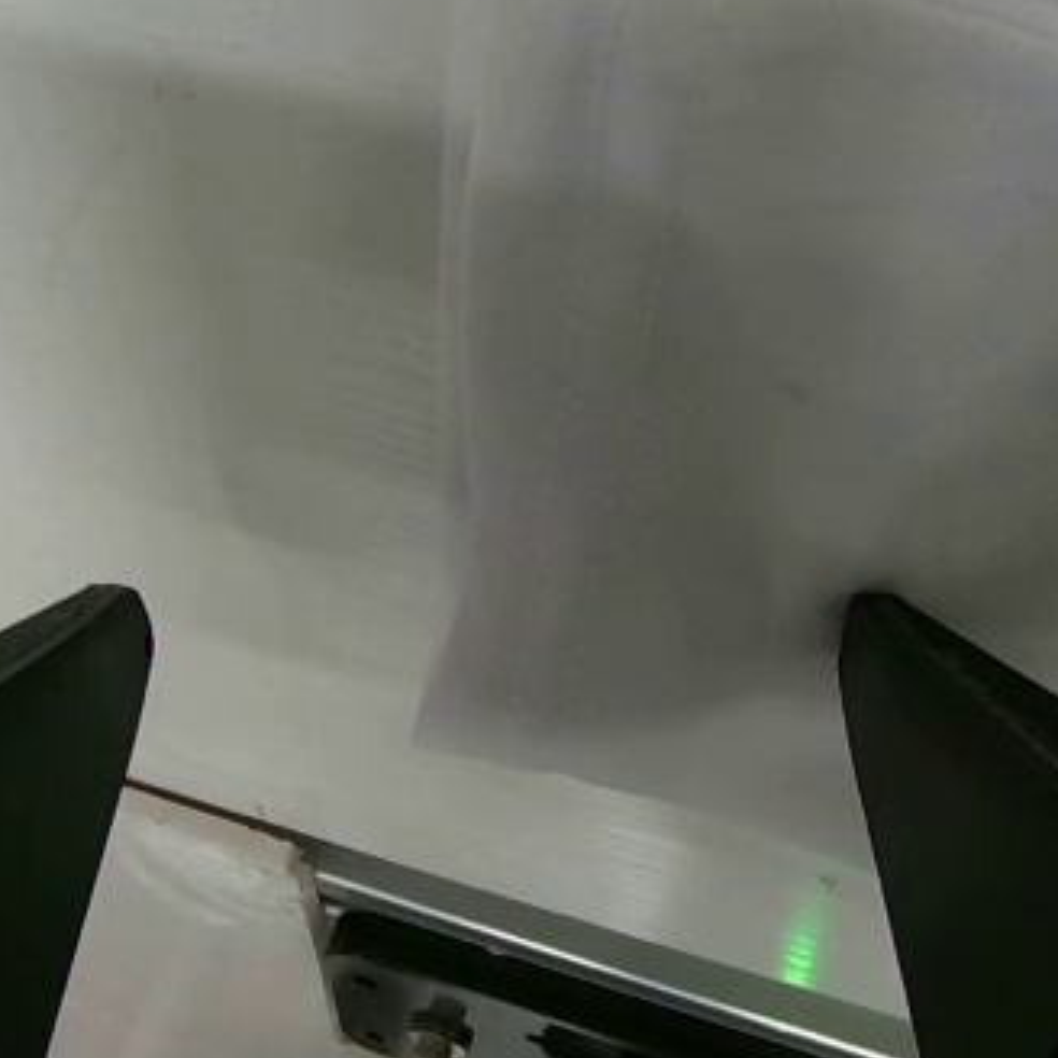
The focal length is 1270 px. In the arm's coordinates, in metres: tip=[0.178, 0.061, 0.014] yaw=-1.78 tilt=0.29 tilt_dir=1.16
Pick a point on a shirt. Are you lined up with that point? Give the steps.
Shirt: at (624, 466)
Spot straight below the gripper: (519, 541)
Gap right in the picture ≈ 0.012 m
Gap up in the picture ≈ 0.017 m
Picture right, in the arm's axes = (cos(yaw), sin(yaw)) = (cos(-1.78), sin(-1.78)) = (-0.208, -0.978)
Picture up, in the arm's axes = (-sin(yaw), cos(yaw)) = (0.978, -0.208)
Move = gap right × picture right + gap up × picture up = 0.012 × (-0.208, -0.978) + 0.017 × (0.978, -0.208) = (0.014, -0.015) m
Target = tip + move = (0.178, 0.061) + (0.014, -0.015) = (0.192, 0.046) m
Length of the move = √(0.014² + (-0.015)²) = 0.021 m
Lined up (within 0.02 m)? 0.021 ≥ 0.02, so no
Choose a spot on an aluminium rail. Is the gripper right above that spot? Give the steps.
Aluminium rail: at (627, 959)
Spot straight below the gripper: (519, 541)
Gap right in the picture ≈ 0.019 m
Gap up in the picture ≈ -0.126 m
Picture right, in the arm's axes = (cos(yaw), sin(yaw)) = (cos(-1.78), sin(-1.78)) = (-0.208, -0.978)
Picture up, in the arm's axes = (-sin(yaw), cos(yaw)) = (0.978, -0.208)
Move = gap right × picture right + gap up × picture up = 0.019 × (-0.208, -0.978) + (-0.126) × (0.978, -0.208) = (-0.127, 0.008) m
Target = tip + move = (0.178, 0.061) + (-0.127, 0.008) = (0.051, 0.069) m
Length of the move = √((-0.127)² + 0.008²) = 0.127 m
Lined up (within 0.02 m)? 0.127 ≥ 0.02, so no
